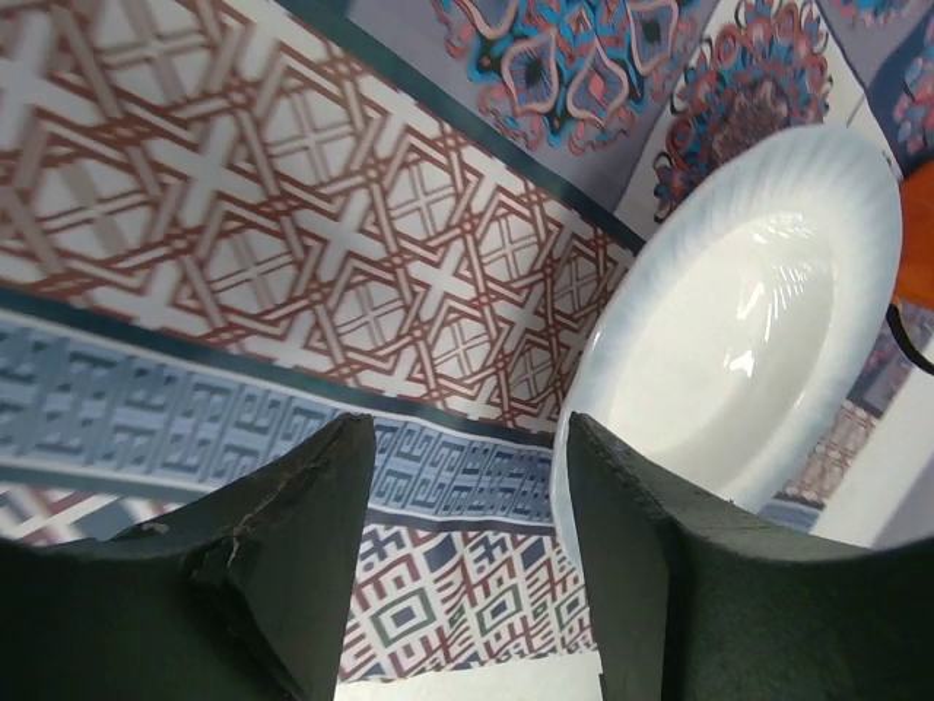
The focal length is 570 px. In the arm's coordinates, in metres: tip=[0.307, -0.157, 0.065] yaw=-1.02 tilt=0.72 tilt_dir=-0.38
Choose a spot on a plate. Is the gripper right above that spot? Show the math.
Plate: at (727, 349)
Spot straight below the gripper: (384, 356)
Gap right in the image ≈ 0.177 m
Gap up in the image ≈ -0.041 m
Image right, in the arm's axes = (cos(yaw), sin(yaw)) = (cos(-1.02), sin(-1.02)) = (0.523, -0.852)
Image up, in the arm's axes = (-sin(yaw), cos(yaw)) = (0.852, 0.523)
Move = gap right × image right + gap up × image up = 0.177 × (0.523, -0.852) + (-0.041) × (0.852, 0.523) = (0.058, -0.172) m
New position = tip + move = (0.307, -0.157) + (0.058, -0.172) = (0.365, -0.329) m
Distance to move = √(0.058² + (-0.172)²) = 0.182 m
Lined up (within 0.02 m)? 0.182 ≥ 0.02, so no
